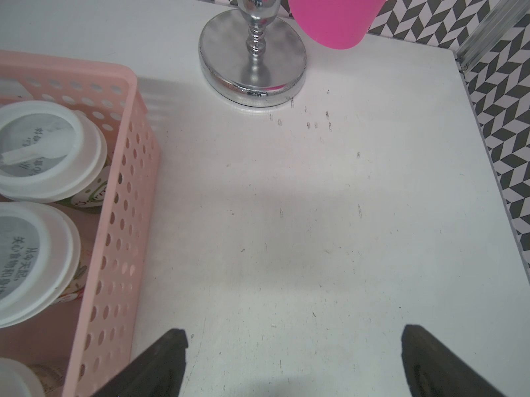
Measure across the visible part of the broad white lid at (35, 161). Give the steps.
Real span ≈ 7.0 cm
Edge pixels: (32, 201), (42, 101)
Span in pixels = sqrt((42 - 32)^2 + (201 - 101)^2) = 100 px
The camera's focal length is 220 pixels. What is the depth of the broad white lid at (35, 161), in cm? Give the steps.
Distance = focal length * real span / span in pixels = 220 * 7.0 / 100 = 15.4 cm
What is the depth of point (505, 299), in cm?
28.0
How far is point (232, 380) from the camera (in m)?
0.198
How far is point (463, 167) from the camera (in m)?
0.338
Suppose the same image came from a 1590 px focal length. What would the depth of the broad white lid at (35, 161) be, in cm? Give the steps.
Distance = focal length * real span / span in pixels = 1590 * 7.0 / 100 = 111.3 cm
